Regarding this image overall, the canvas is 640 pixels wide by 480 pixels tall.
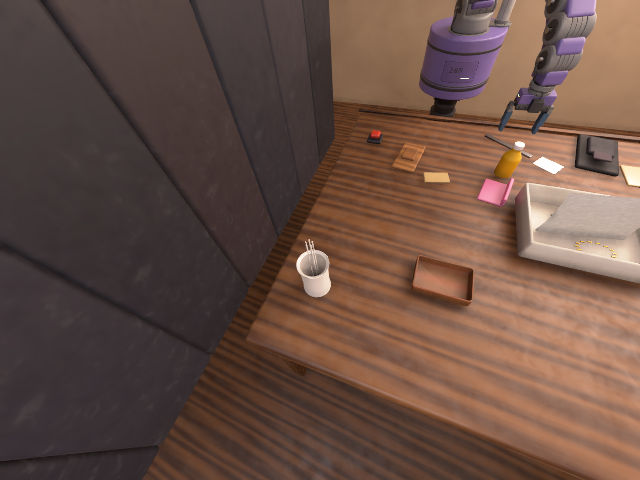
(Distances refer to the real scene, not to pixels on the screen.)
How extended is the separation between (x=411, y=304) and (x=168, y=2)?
0.854 meters

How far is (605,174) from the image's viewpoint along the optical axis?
102.3cm

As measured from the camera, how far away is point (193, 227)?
558mm

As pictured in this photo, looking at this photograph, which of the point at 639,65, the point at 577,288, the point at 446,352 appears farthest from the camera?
the point at 639,65

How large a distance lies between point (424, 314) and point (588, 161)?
986mm

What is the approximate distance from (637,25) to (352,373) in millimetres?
3037

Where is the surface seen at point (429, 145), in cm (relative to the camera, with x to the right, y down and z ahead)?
(51.7, -44.6, 122.7)

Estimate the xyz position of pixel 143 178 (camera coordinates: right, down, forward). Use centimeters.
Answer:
(-29.0, -10.1, 42.7)

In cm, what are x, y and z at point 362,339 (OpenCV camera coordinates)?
(12.2, 28.5, 74.6)

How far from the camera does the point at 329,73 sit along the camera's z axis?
1048 millimetres

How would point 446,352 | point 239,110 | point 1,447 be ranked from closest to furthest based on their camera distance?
point 1,447, point 239,110, point 446,352

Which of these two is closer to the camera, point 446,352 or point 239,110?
point 239,110

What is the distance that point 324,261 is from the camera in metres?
0.782

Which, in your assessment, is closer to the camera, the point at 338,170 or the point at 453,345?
the point at 453,345

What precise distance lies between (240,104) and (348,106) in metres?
2.664

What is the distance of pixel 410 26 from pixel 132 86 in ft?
8.863

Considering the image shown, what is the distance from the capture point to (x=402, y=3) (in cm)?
215.8

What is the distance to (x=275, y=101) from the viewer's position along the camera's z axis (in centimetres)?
73.4

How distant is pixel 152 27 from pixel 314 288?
0.654m

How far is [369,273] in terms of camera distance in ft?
2.840

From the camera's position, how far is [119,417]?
0.498m

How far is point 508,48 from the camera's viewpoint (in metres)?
2.144

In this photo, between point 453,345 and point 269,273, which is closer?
point 453,345
